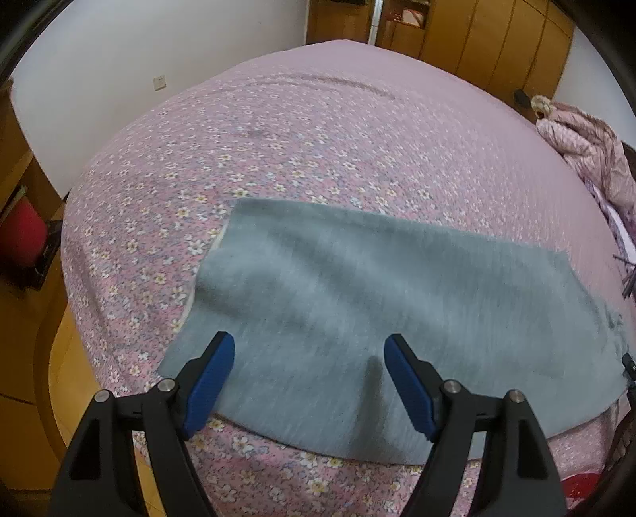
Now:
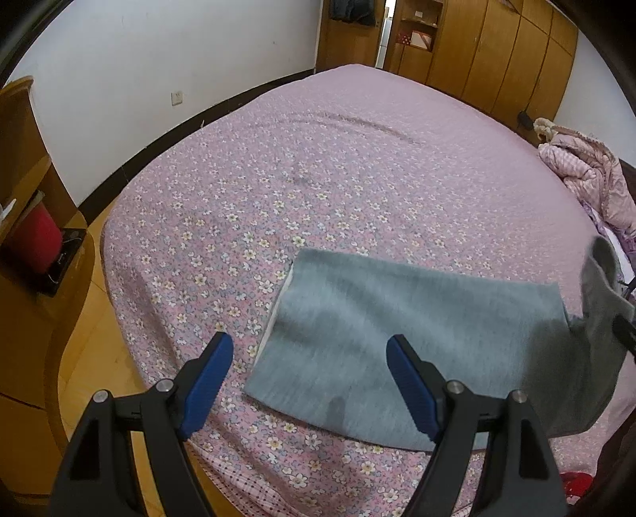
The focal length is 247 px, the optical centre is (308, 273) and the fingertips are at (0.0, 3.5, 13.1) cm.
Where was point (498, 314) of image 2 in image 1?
[503, 280]
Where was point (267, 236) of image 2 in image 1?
[206, 191]
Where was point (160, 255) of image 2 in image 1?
[101, 224]
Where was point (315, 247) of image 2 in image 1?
[257, 198]
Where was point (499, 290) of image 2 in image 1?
[502, 250]
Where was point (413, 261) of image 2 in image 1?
[388, 211]
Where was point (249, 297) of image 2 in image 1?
[176, 260]
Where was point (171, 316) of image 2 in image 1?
[103, 288]
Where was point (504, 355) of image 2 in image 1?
[512, 333]
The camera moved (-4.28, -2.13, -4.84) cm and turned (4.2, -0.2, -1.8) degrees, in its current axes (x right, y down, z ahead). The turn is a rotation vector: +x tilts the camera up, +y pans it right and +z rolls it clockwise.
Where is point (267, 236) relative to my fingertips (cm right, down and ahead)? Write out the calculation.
Match in image 1: (206, 191)
Lens distortion: too large to triangulate
Depth by eye ~ 23.6 cm
Right of the camera = (x - centre x) * depth / focal length = (267 - 308) * 23.6 / 247 = -3.9 cm
Down from the camera = (y - centre y) * depth / focal length = (236 - 273) * 23.6 / 247 = -3.5 cm
Offset = (right, down, depth) - fingertips = (-3.9, -3.5, 23.6) - (0.0, 3.5, 13.1) = (-3.9, -7.0, 10.5) cm
Between the fingers? no
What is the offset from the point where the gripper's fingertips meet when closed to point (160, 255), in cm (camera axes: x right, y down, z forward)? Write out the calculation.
Match in image 1: (101, 224)
Lens distortion: too large to triangulate
Depth by eye ~ 21.6 cm
Right of the camera ~ -14.9 cm
Down from the camera ~ -1.9 cm
Offset = (right, down, depth) - fingertips = (-14.9, -1.9, 21.6) - (0.0, 3.5, 13.1) = (-14.9, -5.4, 8.5) cm
Between the fingers? no
